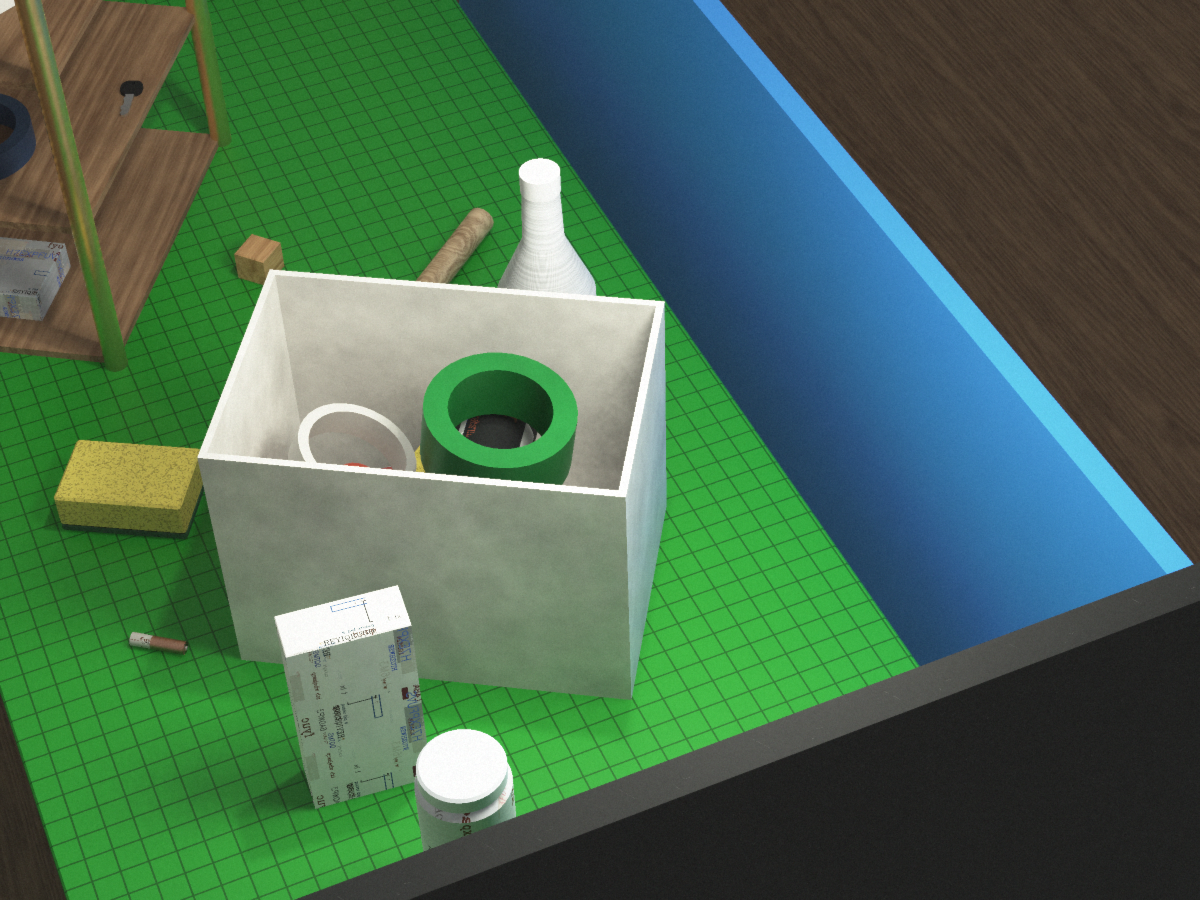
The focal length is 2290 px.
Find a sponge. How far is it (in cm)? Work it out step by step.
Pixel: (130, 489)
Opposite edges: (125, 534), (132, 444)
Apparent size = √((132 − 125)² + (534 − 444)²) = 90 px
Actual size ≈ 7.4 cm
Distance = focal length × actual size / apparent size = 2290 × 7.4 / 90 = 188.3 cm
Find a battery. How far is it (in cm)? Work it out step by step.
Pixel: (158, 643)
Opposite edges: (130, 638), (187, 648)
Apparent size = √((187 − 130)² + (648 − 638)²) = 58 px
Actual size ≈ 4.6 cm
Distance = focal length × actual size / apparent size = 2290 × 4.6 / 58 = 181.6 cm
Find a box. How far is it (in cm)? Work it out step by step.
Pixel: (354, 694)
Opposite edges: (292, 709), (418, 684)
Apparent size = √((418 − 292)² + (709 − 684)²) = 128 px
Actual size ≈ 8.8 cm
Distance = focal length × actual size / apparent size = 2290 × 8.8 / 128 = 157.4 cm
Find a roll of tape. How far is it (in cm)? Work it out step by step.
Pixel: (500, 395)
Opposite edges: (423, 409), (576, 423)
Apparent size = √((576 − 423)² + (423 − 409)²) = 154 px
Actual size ≈ 10.9 cm
Distance = focal length × actual size / apparent size = 2290 × 10.9 / 154 = 162.1 cm
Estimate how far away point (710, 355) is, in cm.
217.5
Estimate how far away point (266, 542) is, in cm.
163.8
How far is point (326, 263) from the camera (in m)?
2.063
